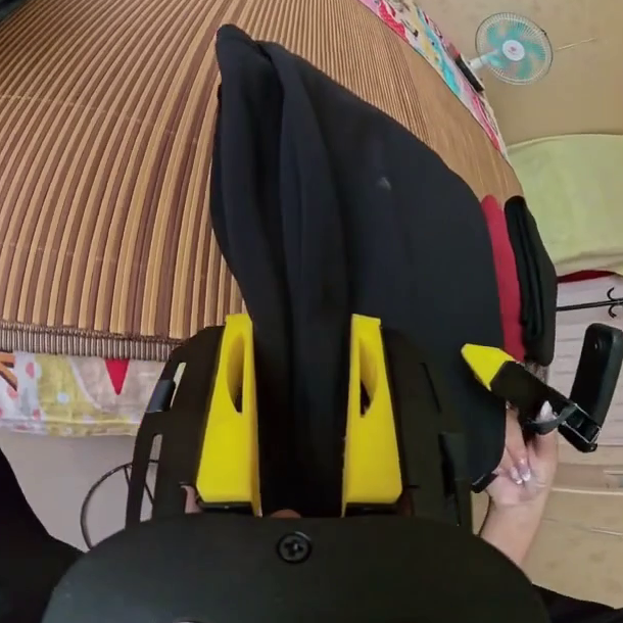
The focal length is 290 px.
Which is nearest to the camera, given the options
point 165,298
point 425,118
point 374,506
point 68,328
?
point 374,506

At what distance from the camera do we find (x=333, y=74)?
0.944 ft

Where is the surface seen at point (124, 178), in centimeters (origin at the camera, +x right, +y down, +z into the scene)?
(-10.3, -7.5, 13.1)

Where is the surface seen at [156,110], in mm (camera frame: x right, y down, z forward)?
(-99, -131, 147)

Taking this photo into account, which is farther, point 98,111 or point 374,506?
point 98,111

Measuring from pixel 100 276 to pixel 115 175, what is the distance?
58 mm

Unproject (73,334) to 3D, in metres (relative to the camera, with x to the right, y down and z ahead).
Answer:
(-0.112, 0.009, 0.108)

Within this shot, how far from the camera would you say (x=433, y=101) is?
493mm

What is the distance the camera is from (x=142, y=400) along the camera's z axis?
0.14 meters

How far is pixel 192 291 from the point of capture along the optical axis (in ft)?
0.50

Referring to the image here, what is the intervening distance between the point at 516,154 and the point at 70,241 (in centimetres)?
224.9

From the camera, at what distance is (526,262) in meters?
0.49

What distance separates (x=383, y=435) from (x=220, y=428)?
4.5cm

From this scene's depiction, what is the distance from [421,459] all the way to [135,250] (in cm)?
15.5

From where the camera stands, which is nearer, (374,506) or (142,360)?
(374,506)

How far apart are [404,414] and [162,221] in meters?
0.15

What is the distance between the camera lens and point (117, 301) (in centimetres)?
12.4

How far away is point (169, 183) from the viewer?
0.489ft

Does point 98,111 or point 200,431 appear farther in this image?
point 98,111

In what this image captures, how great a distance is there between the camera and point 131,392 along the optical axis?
0.429 ft

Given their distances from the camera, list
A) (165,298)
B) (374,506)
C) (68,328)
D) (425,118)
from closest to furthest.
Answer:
1. (374,506)
2. (68,328)
3. (165,298)
4. (425,118)

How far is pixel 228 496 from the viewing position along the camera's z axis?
5.8 centimetres

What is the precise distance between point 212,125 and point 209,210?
72 mm
